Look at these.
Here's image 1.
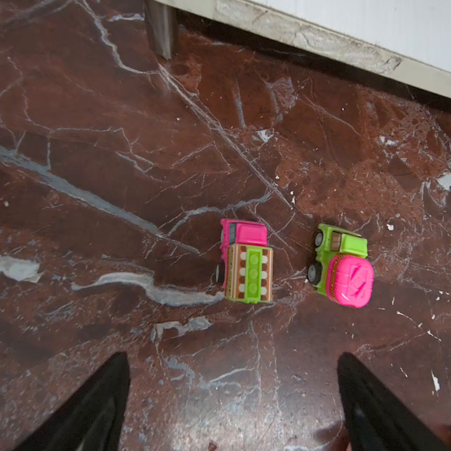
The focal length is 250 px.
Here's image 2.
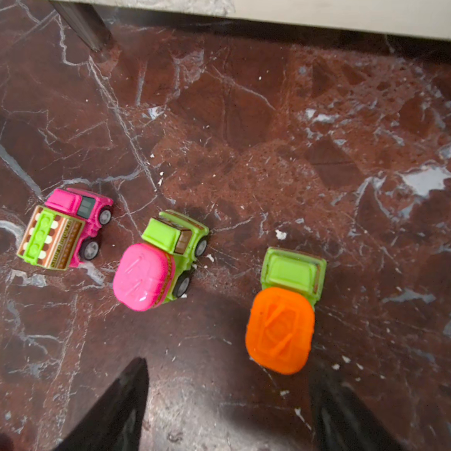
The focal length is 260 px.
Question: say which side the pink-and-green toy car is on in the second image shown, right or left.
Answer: left

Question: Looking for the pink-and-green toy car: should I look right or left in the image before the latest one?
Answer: right

